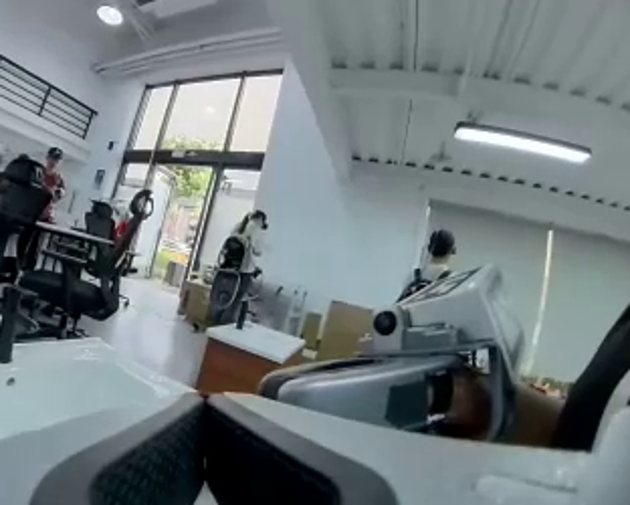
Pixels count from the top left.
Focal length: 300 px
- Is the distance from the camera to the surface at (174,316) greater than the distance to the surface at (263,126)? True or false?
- false
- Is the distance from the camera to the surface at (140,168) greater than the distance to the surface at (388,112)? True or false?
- true
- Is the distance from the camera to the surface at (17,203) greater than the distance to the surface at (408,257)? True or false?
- false
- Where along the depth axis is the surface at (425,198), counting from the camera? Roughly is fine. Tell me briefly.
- About 14 feet from the camera.
